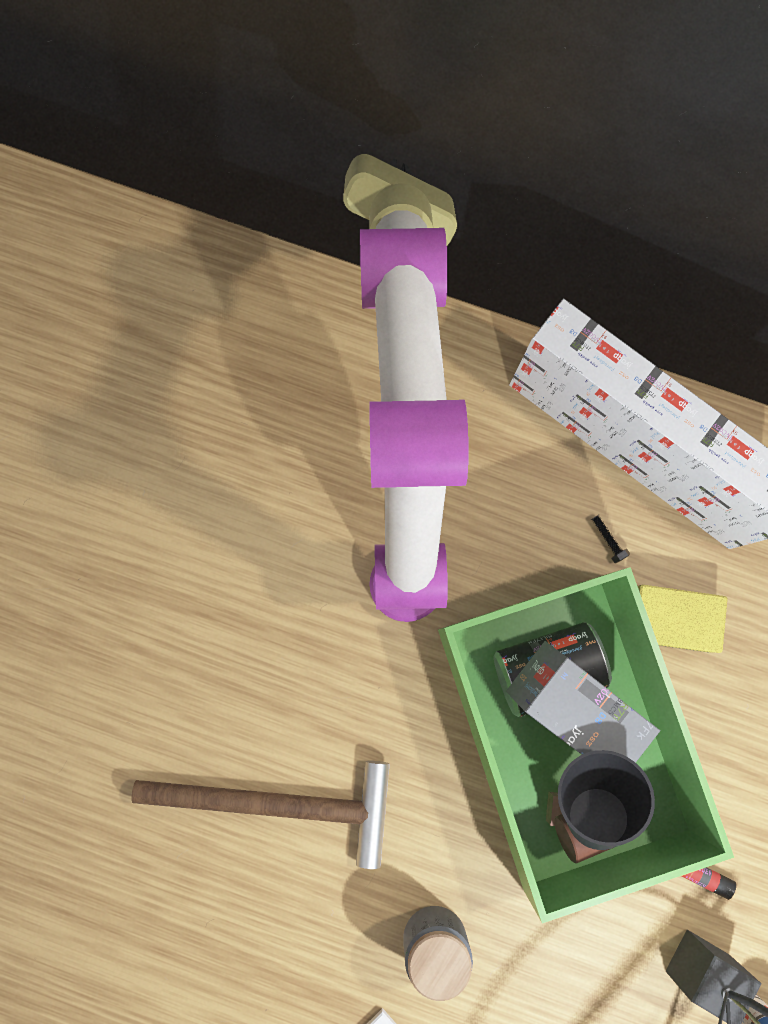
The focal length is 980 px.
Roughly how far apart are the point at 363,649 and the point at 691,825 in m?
0.403

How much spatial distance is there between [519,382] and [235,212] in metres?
0.562

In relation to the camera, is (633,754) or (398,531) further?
(633,754)

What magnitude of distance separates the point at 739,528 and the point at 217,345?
622mm

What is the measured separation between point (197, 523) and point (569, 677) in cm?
45.4

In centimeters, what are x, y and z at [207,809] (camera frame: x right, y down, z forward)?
(-19.2, 32.3, 105.9)

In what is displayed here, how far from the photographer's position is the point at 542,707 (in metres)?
0.952

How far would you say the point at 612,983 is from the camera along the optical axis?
3.462ft

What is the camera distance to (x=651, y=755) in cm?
108.4

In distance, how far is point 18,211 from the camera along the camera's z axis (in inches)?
46.00

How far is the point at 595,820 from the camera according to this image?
98.0 cm

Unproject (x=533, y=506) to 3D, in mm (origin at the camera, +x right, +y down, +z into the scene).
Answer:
(172, -6, 1123)

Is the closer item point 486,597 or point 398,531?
point 398,531

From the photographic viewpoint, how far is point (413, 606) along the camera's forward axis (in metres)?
0.938

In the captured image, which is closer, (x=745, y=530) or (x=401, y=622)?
(x=745, y=530)

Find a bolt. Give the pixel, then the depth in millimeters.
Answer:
(611, 541), 1105 millimeters

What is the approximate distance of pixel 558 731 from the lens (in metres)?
0.958

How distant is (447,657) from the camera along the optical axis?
1090 millimetres
